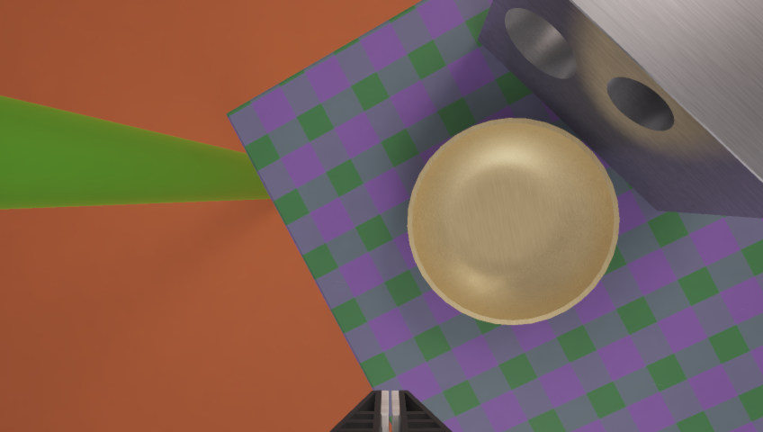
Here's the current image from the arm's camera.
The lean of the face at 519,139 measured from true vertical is 44 degrees.
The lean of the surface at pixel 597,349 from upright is 90 degrees.
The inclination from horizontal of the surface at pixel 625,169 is 90 degrees.
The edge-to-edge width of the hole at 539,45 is 4.8 cm.
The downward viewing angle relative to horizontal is 84 degrees.
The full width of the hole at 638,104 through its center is 3.4 cm.
